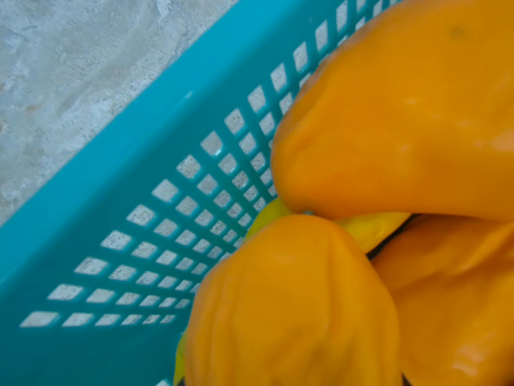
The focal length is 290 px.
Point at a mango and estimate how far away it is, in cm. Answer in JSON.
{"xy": [292, 330], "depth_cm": 6.7}
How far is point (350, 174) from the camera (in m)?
0.091
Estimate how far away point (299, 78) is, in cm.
11.1
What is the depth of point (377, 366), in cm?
6.6
